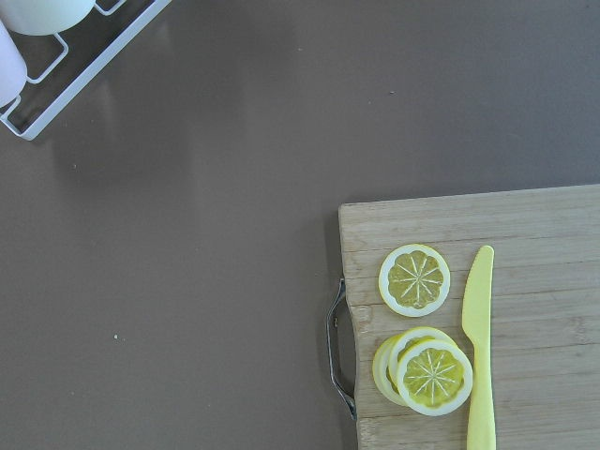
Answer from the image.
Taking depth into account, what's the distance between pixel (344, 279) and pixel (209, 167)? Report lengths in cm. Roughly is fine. A straight line from pixel (344, 279) to pixel (209, 167) would be 15 centimeters long.
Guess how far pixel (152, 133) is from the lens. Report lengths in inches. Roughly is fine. Relative to the camera, pixel (152, 133) sits at a depth of 15 inches.
